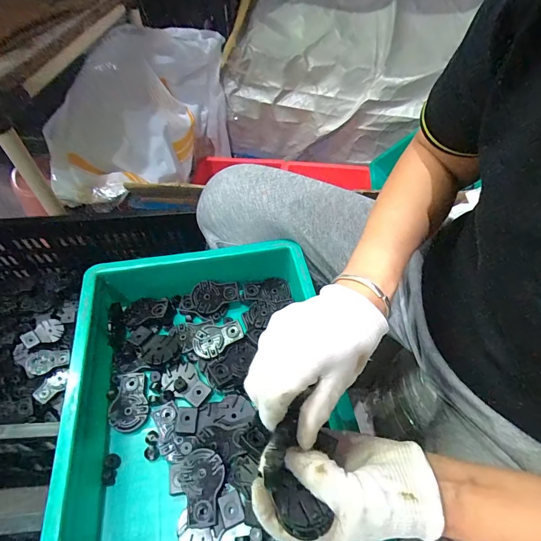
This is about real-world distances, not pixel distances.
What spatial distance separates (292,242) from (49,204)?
1.443 ft

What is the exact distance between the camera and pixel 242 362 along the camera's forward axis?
40.7 centimetres

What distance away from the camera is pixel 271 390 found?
0.240m

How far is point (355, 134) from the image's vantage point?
38.20 inches

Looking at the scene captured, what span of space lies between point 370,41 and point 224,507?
0.996 m

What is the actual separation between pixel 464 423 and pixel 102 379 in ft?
1.290

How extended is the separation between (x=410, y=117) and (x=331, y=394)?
888mm

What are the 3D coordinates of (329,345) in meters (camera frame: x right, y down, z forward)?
(0.044, 0.055, 0.257)

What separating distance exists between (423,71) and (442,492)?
2.996 ft

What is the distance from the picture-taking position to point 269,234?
1.463 ft

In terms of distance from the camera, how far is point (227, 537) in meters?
0.320

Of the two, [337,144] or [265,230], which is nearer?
[265,230]

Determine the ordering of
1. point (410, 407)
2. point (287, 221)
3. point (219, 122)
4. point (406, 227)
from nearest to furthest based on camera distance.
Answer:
1. point (406, 227)
2. point (287, 221)
3. point (410, 407)
4. point (219, 122)

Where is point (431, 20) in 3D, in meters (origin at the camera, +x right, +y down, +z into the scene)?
(0.388, -0.601, 0.837)

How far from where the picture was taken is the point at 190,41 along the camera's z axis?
84.4cm

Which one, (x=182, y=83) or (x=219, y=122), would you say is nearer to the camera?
(x=182, y=83)

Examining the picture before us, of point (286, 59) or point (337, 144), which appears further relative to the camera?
point (337, 144)

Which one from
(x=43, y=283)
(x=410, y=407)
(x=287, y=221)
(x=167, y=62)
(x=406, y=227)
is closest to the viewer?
(x=406, y=227)

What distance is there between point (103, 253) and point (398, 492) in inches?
23.95

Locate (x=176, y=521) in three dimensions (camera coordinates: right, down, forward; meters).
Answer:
(-0.090, 0.240, 0.333)

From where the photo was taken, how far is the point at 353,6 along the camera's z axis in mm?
875

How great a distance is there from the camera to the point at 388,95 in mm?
882

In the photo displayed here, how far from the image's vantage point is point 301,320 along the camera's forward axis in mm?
284
